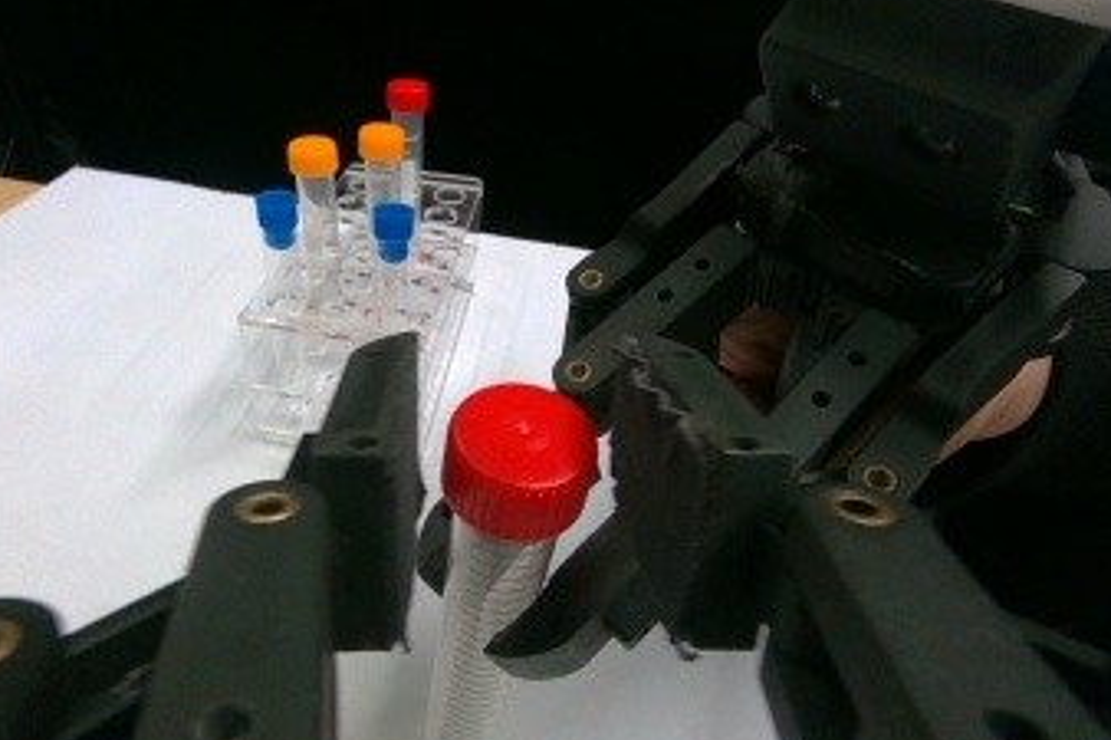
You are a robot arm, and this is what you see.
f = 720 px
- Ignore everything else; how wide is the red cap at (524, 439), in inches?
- 0.8 in
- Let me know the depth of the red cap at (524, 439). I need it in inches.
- 3.8 in
